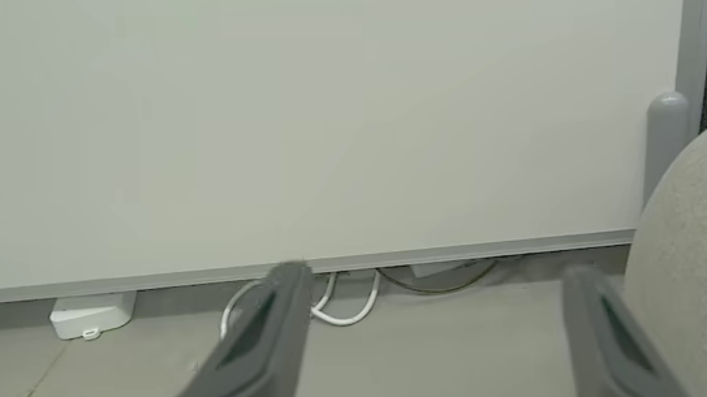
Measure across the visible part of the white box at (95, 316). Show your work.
True span ≈ 10.0 cm
Edges: (50, 321), (131, 313)
Span in the image = √((131 - 50)² + (321 - 313)²) = 81 px
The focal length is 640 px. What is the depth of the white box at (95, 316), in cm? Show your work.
Distance = focal length · true span / span in the image = 640 · 10.0 / 81 = 79.0 cm
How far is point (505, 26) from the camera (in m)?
0.595
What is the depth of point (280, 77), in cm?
62.5
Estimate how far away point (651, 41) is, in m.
0.602
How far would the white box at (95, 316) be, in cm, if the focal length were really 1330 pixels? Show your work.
Distance = focal length · true span / span in the image = 1330 · 10.0 / 81 = 164.2 cm
